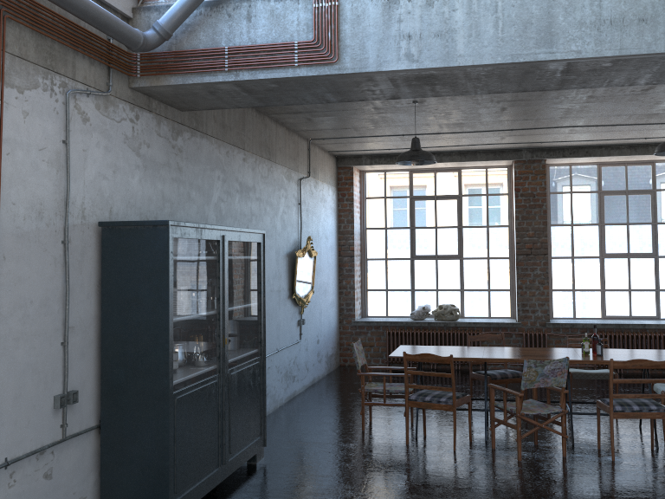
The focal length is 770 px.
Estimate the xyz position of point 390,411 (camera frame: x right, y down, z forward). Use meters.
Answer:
(0.76, 2.10, 10.12)

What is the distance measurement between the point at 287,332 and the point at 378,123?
3.22 meters

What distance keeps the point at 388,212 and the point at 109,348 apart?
9806 millimetres

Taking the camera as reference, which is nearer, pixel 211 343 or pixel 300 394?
pixel 211 343

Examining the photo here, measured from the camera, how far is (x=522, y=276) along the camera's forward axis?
1368 centimetres

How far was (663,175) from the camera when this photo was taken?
548 inches

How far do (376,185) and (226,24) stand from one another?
9.15 meters

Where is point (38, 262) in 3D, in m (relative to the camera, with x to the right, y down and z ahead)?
(-1.93, 0.08, 5.02)

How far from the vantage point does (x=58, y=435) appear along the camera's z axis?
5249mm

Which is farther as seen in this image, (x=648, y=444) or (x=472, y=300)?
(x=472, y=300)

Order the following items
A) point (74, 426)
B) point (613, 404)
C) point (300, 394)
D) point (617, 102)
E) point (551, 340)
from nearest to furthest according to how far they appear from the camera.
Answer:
point (74, 426), point (613, 404), point (617, 102), point (300, 394), point (551, 340)

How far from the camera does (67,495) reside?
17.6 ft

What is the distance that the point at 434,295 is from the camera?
14784 millimetres

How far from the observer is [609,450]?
802cm

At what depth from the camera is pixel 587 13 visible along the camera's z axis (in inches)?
216

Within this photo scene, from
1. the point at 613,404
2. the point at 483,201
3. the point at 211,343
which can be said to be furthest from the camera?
the point at 483,201

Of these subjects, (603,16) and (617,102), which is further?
(617,102)

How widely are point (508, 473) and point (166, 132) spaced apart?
4451 millimetres

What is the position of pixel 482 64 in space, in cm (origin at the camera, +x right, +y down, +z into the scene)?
(111, -137, 564)

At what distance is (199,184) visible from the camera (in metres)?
7.73

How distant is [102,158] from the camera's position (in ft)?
19.1

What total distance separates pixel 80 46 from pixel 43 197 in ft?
3.84

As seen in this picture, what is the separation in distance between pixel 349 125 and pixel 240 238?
4278mm
